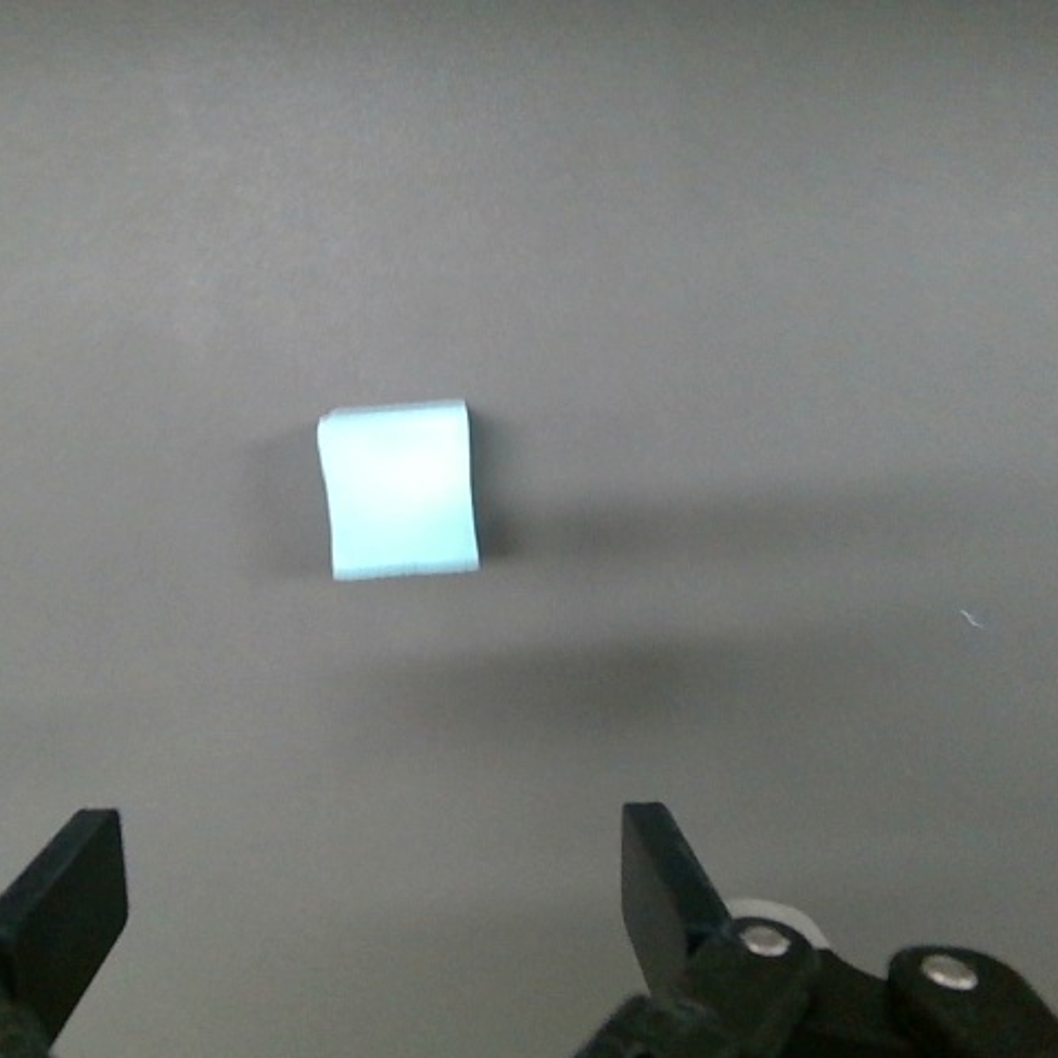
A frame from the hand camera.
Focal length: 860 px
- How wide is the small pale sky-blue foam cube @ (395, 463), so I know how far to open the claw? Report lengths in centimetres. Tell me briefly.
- I'd say 5.4 centimeters.
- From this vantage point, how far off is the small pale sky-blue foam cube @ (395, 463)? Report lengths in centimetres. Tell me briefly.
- The small pale sky-blue foam cube @ (395, 463) sits about 32.3 centimeters away.
